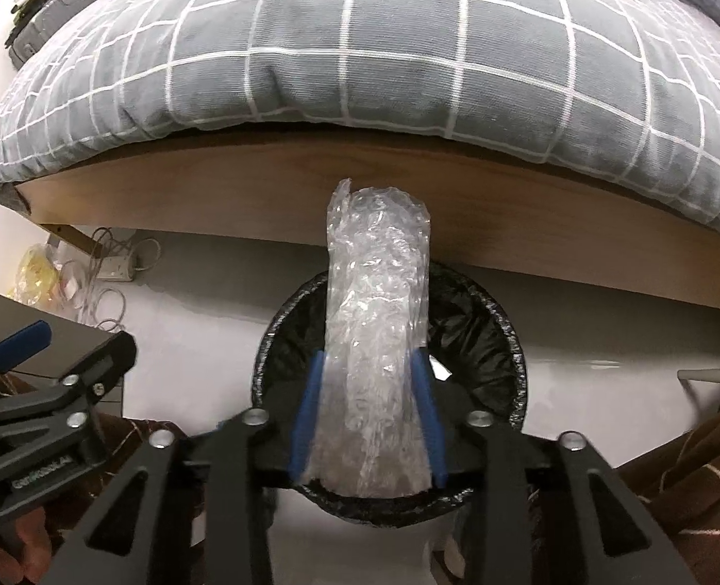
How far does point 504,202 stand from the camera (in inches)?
7.93

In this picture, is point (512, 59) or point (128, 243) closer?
point (512, 59)

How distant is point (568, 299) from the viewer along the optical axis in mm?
529

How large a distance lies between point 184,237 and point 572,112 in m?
0.762

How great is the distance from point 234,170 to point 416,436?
0.218 meters

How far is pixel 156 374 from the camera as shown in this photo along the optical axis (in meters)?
0.584

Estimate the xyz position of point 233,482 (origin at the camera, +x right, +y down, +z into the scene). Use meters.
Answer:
(-0.027, 0.040, 0.055)

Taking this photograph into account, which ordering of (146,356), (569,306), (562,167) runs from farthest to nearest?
1. (146,356)
2. (569,306)
3. (562,167)

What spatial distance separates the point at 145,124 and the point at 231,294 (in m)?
0.500

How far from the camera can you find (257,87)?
119 mm

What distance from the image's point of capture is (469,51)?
0.096 m

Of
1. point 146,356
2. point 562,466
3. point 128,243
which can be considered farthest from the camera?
point 128,243

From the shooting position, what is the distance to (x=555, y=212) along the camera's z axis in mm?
196

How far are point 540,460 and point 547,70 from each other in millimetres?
141

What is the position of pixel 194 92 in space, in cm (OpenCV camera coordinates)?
(-8.4, -9.8, 11.9)

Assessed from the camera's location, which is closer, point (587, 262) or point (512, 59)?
point (512, 59)

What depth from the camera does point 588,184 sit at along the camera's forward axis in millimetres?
153

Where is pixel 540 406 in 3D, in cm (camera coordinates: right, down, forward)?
(32.7, 21.3, 48.5)

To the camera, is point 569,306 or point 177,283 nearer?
point 569,306

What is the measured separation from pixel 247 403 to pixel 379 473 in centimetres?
52.3

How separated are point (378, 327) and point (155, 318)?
27.12 inches

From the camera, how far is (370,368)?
0.115 m

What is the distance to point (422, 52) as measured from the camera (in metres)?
0.100
